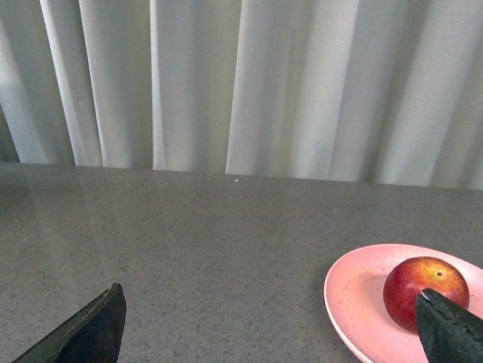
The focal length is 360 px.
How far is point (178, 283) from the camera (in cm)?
45.7
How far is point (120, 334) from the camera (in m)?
0.099
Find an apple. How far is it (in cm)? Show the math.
Location: (414, 275)
Edge pixels: (386, 309), (459, 272)
Size in the image = √((459 − 386)² + (309 − 272)²) = 82 px
Actual size ≈ 8.0 cm
Depth = focal length × actual size ÷ size in the image = 360 × 8.0 ÷ 82 = 35.1 cm
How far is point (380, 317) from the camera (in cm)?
40.1
